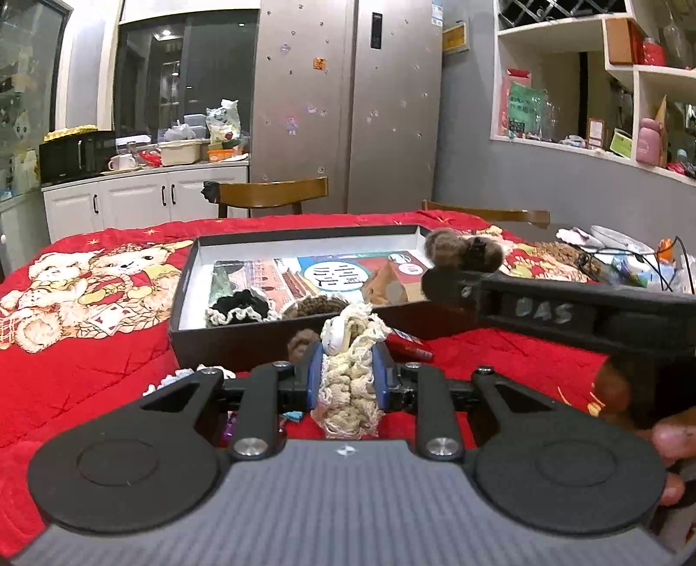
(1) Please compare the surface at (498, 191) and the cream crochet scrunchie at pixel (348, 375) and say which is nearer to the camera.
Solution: Checking the surface at (498, 191) against the cream crochet scrunchie at pixel (348, 375), the one with less depth is the cream crochet scrunchie at pixel (348, 375).
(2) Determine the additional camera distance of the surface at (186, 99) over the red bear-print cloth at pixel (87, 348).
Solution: The surface at (186, 99) is farther from the camera than the red bear-print cloth at pixel (87, 348) by 1.54 m.
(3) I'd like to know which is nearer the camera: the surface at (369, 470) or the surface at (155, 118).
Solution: For the surface at (369, 470) versus the surface at (155, 118), closer to the camera is the surface at (369, 470).
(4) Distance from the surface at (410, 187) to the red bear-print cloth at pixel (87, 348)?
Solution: distance from the red bear-print cloth at pixel (87, 348) to the surface at (410, 187) is roughly 1.56 m
